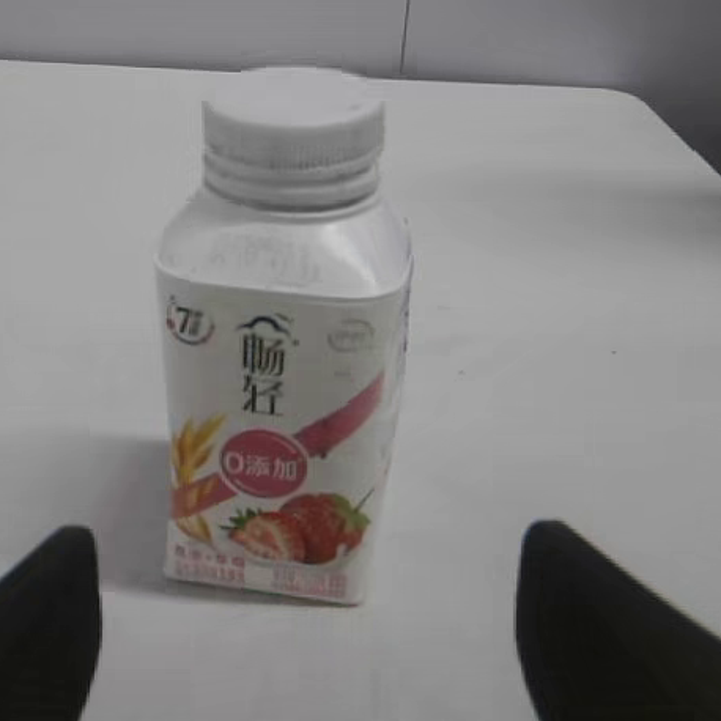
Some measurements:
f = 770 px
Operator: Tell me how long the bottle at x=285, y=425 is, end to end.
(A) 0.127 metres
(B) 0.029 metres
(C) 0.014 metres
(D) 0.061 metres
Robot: A
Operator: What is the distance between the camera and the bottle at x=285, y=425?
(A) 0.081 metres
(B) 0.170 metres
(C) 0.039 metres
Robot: B
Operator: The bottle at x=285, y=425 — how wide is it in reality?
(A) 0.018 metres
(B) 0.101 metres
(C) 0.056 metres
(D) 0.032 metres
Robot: C
